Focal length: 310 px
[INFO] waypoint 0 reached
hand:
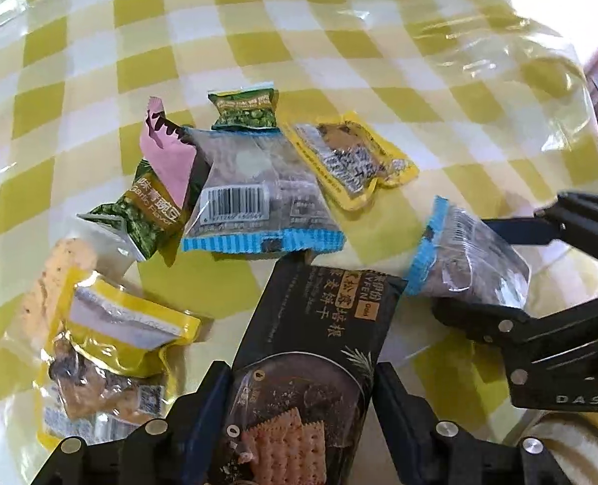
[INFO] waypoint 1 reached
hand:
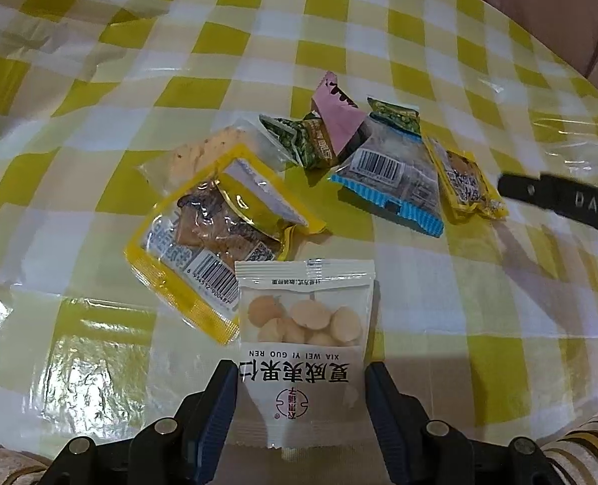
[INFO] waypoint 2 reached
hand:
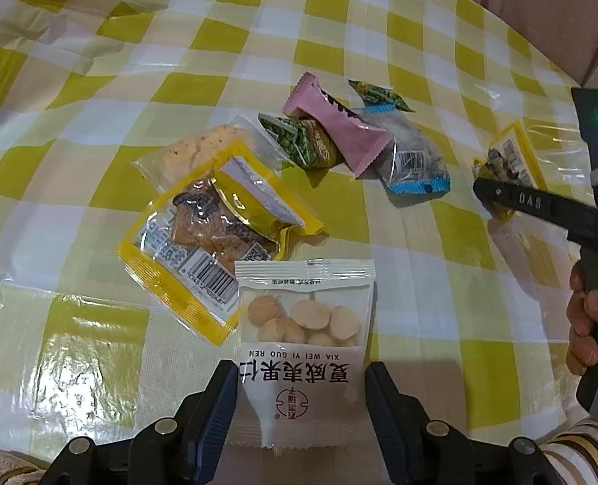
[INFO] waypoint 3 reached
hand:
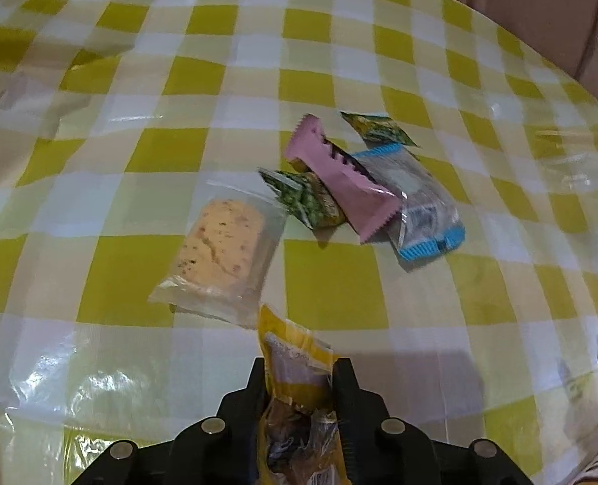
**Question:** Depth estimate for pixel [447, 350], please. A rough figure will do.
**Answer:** 15 cm

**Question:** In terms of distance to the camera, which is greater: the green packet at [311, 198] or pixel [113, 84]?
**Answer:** pixel [113, 84]

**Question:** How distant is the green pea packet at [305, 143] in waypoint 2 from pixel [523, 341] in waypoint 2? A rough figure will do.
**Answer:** 20 cm

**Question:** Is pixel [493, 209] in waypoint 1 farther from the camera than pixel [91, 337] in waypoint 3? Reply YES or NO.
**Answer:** YES

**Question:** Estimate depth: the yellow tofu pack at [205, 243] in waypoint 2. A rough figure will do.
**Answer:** 14 cm

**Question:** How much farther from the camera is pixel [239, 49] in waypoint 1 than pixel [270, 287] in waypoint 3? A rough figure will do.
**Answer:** 12 cm

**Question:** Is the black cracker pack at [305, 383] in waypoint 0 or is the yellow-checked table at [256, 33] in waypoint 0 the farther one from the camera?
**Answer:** the yellow-checked table

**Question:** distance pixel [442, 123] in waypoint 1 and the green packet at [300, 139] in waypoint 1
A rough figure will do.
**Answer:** 19 cm

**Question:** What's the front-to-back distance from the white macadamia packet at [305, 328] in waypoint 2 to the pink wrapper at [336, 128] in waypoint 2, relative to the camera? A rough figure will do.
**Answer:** 8 cm

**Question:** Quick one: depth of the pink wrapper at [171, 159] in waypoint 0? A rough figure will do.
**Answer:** 14 cm

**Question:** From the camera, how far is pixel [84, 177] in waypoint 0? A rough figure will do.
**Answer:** 16 cm

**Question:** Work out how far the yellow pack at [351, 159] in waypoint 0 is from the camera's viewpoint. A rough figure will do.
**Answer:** 18 cm

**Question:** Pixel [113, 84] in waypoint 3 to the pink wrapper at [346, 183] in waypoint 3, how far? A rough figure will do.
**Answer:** 24 cm

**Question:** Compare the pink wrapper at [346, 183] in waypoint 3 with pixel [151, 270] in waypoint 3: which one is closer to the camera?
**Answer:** pixel [151, 270] in waypoint 3

